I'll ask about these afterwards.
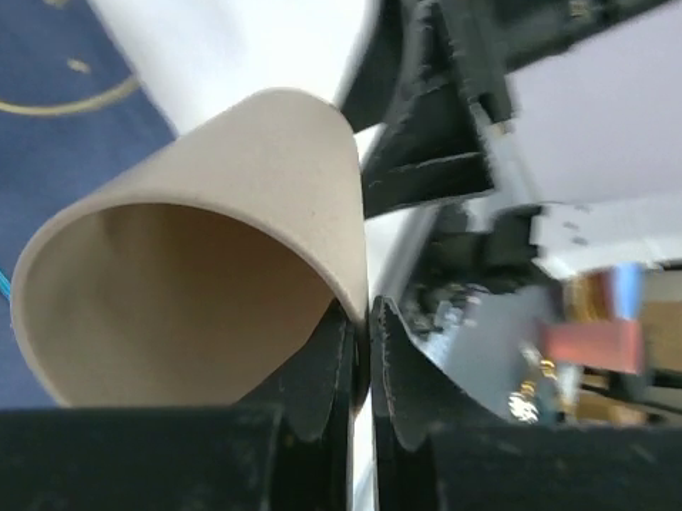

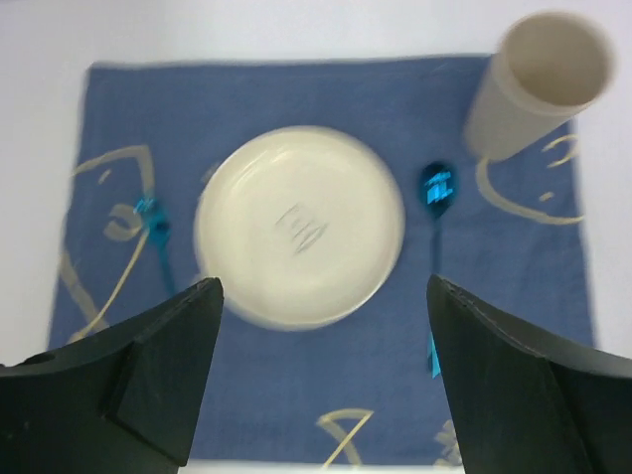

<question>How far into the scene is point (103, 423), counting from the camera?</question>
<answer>Maybe 7.2 cm.</answer>
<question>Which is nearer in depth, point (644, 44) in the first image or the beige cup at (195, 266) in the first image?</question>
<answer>The beige cup at (195, 266) in the first image, it seems.</answer>
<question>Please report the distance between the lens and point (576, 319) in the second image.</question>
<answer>About 36.5 cm from the camera.</answer>
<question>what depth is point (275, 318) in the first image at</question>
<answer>Looks like 18.8 cm.</answer>
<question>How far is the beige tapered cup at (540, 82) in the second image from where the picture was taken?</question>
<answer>Estimated at 34.8 cm.</answer>
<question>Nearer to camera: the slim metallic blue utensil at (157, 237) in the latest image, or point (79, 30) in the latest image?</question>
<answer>The slim metallic blue utensil at (157, 237) in the latest image, I think.</answer>
